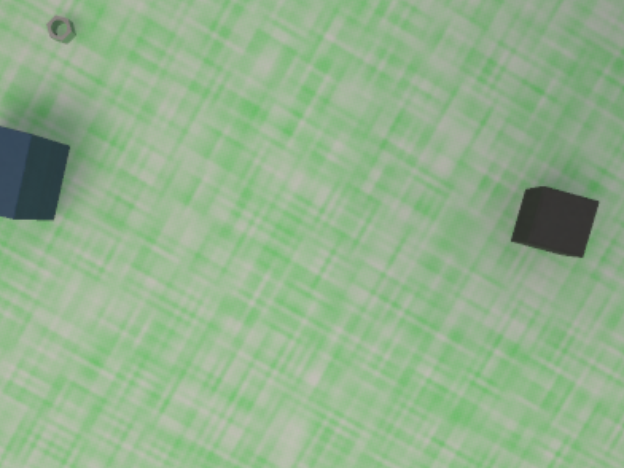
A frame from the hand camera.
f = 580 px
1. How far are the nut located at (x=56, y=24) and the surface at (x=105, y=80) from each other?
roughly 3.1cm
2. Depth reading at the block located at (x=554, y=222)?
Close to 23.5cm.
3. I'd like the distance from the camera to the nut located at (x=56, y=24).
It's roughly 26.2cm from the lens.
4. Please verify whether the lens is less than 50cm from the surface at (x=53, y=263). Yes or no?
yes
